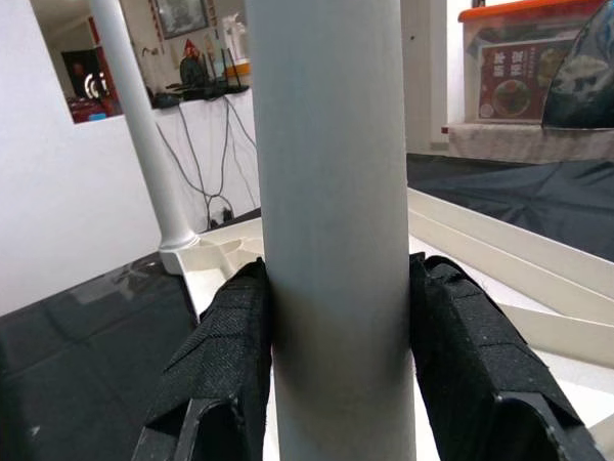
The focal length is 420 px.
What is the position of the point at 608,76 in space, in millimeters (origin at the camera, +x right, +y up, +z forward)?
(630, 322, 863)

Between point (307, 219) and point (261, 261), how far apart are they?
24mm

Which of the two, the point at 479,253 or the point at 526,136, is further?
the point at 526,136

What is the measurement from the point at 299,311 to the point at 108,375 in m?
0.33

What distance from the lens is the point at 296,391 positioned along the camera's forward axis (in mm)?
91

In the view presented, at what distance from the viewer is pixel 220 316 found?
7.6 centimetres

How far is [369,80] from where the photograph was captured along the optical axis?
8.0 cm

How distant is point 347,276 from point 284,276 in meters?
0.01

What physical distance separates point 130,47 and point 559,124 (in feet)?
2.91

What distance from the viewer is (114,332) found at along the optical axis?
0.40 m

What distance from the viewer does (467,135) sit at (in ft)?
3.52

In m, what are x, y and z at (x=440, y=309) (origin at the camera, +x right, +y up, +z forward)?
(0.025, -0.015, 0.076)

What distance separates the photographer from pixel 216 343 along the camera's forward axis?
0.07 m

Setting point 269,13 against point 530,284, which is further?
point 530,284

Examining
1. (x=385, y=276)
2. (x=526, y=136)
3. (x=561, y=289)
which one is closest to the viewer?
(x=385, y=276)

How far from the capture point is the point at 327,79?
7.9cm

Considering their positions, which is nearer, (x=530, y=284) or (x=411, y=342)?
(x=411, y=342)

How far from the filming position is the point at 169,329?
1.321 ft

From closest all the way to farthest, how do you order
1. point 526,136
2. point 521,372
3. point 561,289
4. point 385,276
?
1. point 521,372
2. point 385,276
3. point 561,289
4. point 526,136

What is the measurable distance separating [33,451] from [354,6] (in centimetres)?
34.5

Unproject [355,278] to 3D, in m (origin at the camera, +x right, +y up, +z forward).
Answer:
(0.010, -0.010, 0.083)

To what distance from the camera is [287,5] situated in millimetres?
77
